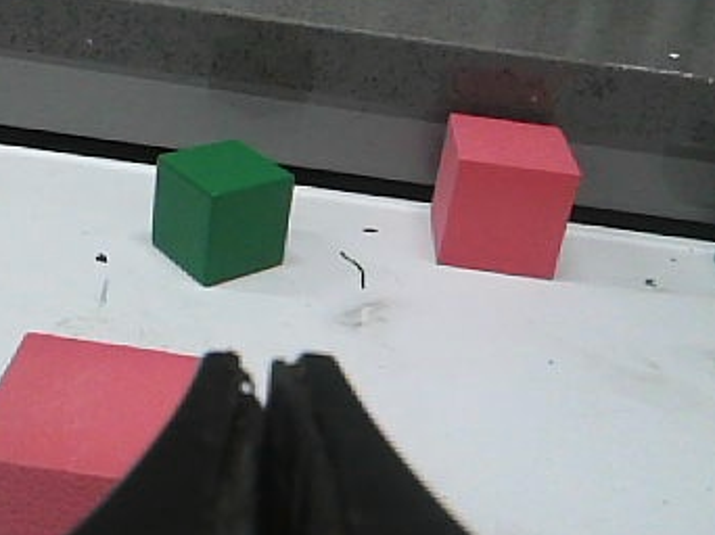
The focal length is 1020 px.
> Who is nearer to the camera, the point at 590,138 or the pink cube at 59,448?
The pink cube at 59,448
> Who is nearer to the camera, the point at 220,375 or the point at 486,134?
The point at 220,375
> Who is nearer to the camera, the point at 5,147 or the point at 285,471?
The point at 285,471
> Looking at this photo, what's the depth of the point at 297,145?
57.8 centimeters
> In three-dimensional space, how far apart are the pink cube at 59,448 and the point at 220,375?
18.3 centimeters
